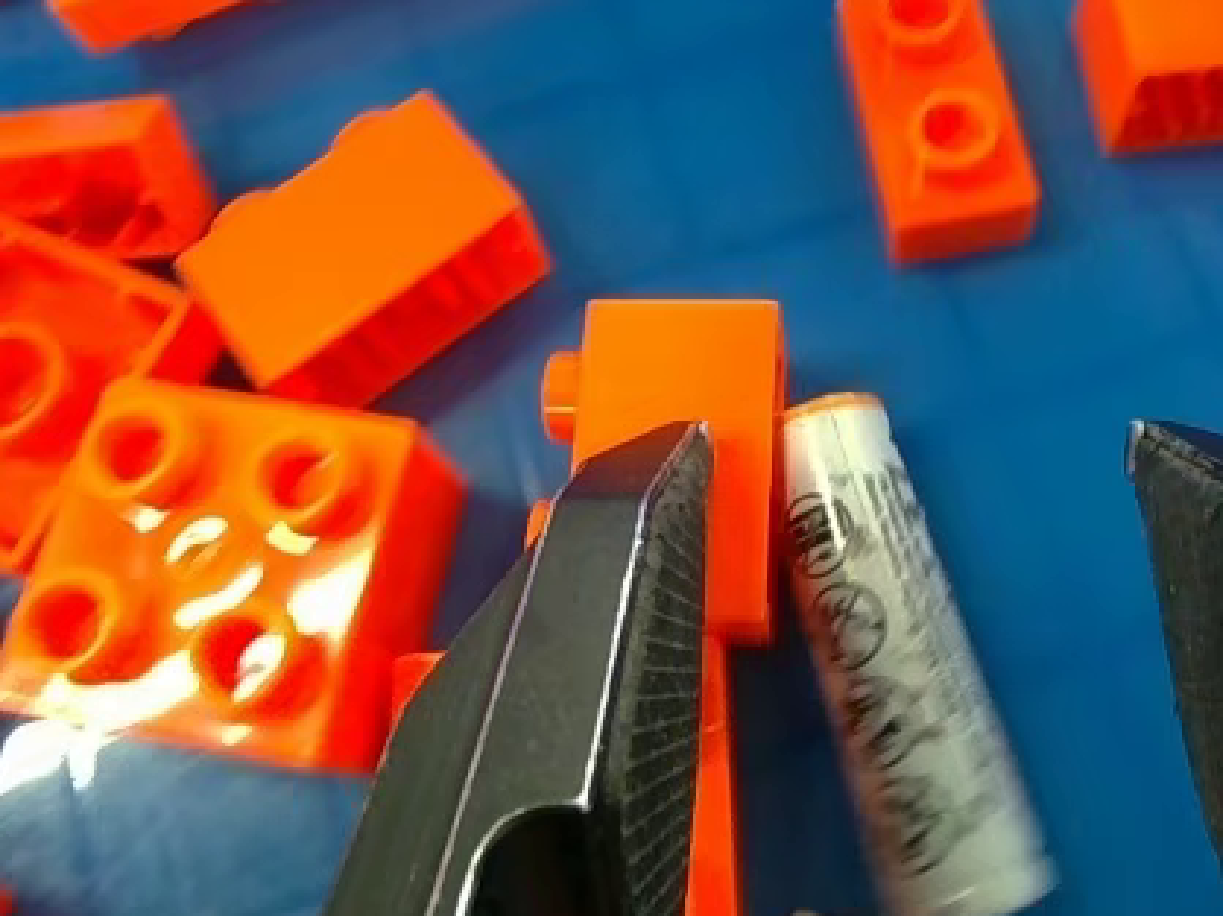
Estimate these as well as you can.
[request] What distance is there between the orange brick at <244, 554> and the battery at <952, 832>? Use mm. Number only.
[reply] 72
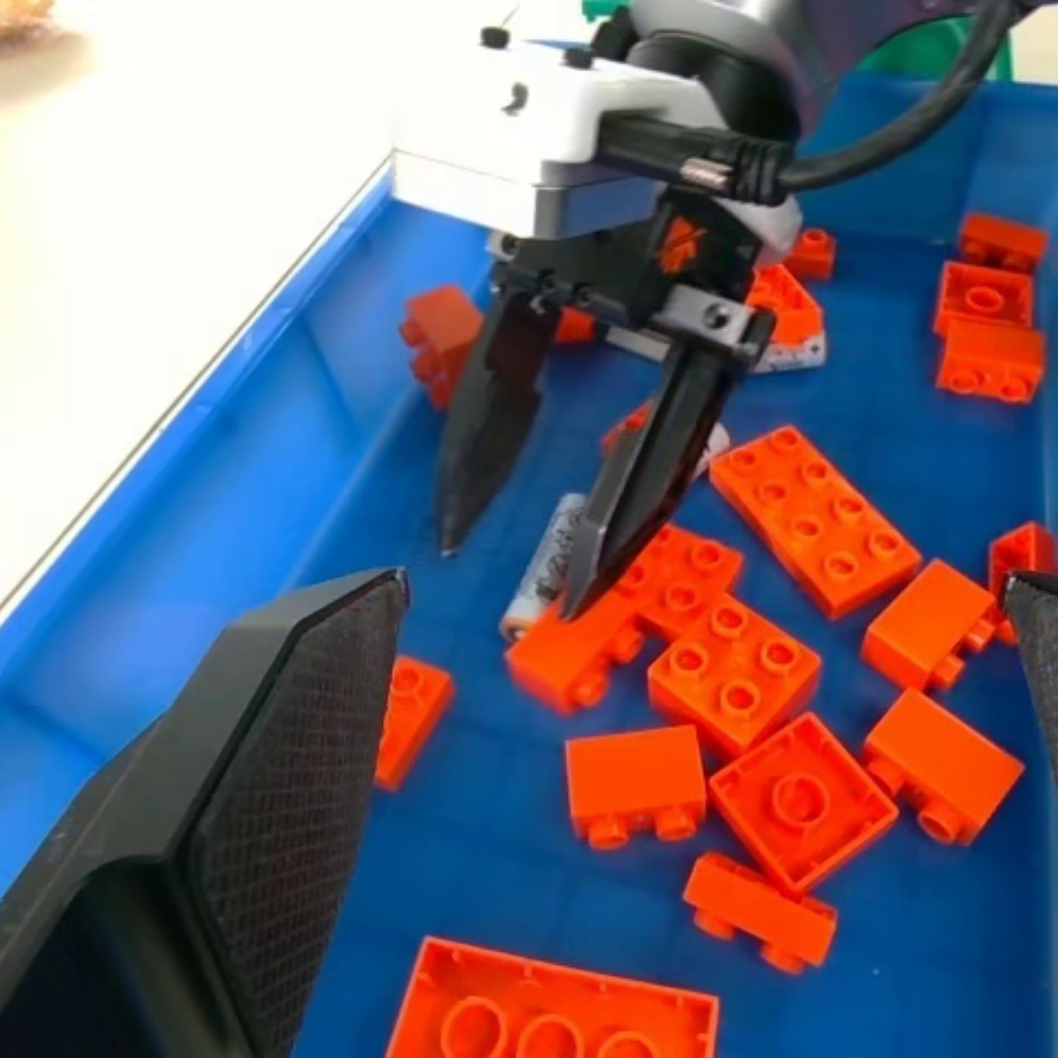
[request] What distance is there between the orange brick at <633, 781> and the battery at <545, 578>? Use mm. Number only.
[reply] 62
